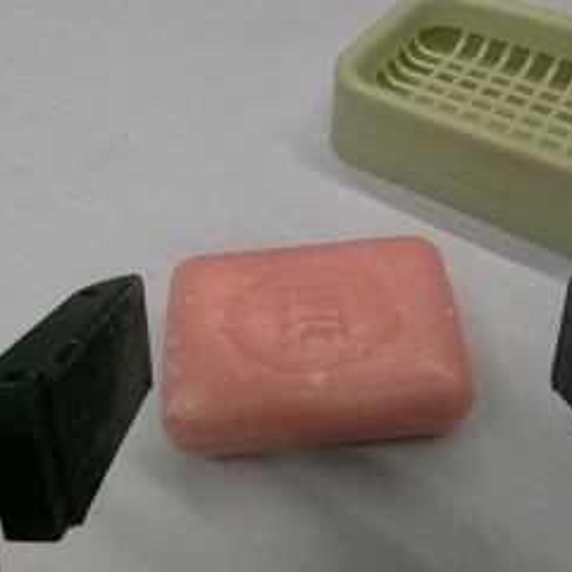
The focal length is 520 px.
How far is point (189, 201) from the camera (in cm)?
19.8
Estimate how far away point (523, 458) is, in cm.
13.7
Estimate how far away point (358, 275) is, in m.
0.138
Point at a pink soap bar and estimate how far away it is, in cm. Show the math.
Location: (315, 358)
Opposite edges: (164, 360), (461, 331)
Span in the image = sqrt((461 - 164)**2 + (360 - 331)**2) = 298 px
Real span ~ 7.4 cm
Depth = focal length * real span / span in the image = 520 * 7.4 / 298 = 12.9 cm
